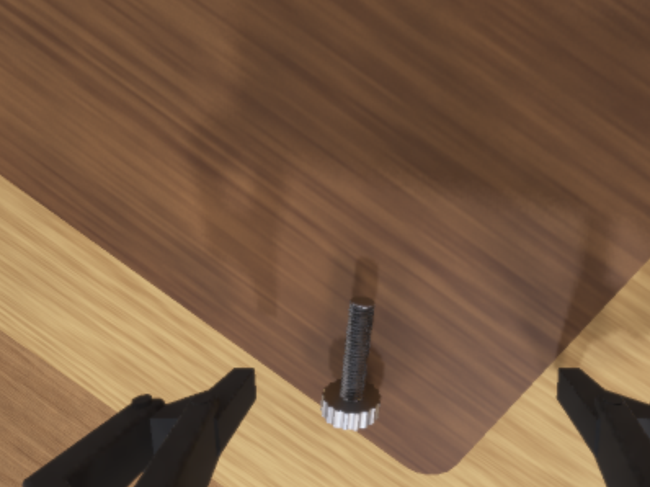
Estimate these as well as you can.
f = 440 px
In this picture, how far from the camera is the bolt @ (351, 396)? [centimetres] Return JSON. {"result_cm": 13.8}
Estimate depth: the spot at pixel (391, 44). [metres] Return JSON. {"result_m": 0.121}
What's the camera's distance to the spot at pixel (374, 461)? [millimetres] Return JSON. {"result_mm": 160}
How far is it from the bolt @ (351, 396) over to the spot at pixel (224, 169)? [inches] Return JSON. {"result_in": 3.3}
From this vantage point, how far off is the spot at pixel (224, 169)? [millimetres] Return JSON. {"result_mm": 149}
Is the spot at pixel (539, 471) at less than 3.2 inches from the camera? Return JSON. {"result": false}
